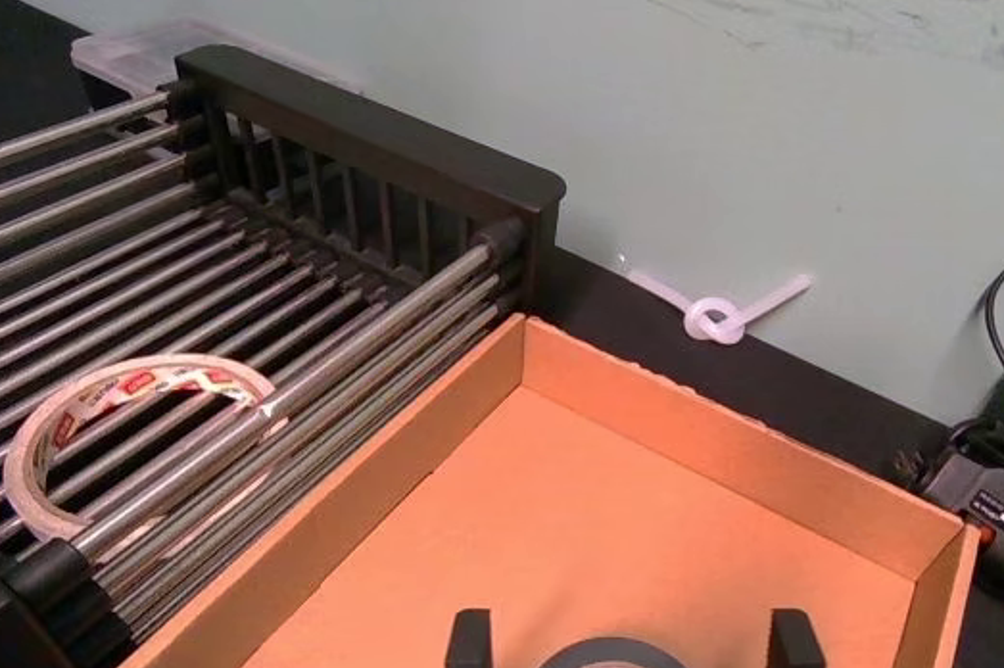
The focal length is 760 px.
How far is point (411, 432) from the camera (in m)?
0.28
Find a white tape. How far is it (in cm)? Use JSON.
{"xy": [87, 398], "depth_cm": 28.8}
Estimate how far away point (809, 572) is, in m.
0.29
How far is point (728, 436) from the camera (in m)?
0.30
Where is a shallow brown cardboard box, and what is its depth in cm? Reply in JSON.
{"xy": [565, 492], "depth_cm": 30.7}
